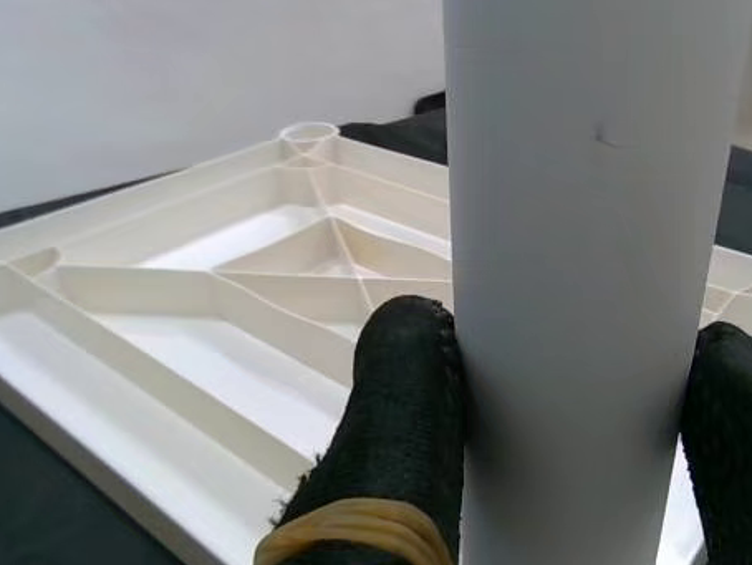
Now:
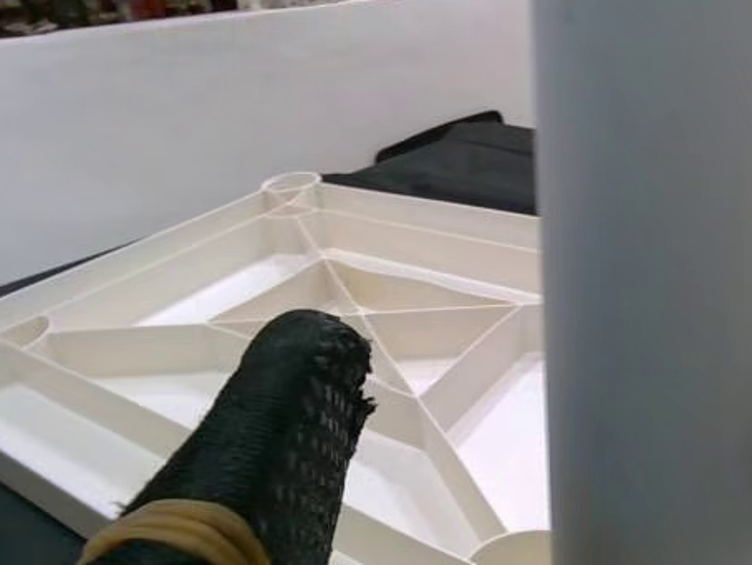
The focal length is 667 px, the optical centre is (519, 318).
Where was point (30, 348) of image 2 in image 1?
[39, 279]
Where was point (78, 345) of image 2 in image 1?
[85, 280]
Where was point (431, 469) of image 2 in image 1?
hidden
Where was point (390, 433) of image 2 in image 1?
hidden
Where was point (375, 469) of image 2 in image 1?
hidden
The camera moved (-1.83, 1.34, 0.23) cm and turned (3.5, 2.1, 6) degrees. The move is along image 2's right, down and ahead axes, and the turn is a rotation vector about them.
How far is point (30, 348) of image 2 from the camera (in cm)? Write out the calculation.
Match in image 1: (39, 279)
Lens distortion: too large to triangulate
Depth by eye ≈ 37.4 cm
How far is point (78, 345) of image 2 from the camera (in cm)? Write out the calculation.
Match in image 1: (85, 280)
Lens distortion: too large to triangulate
Depth by eye ≈ 38.0 cm
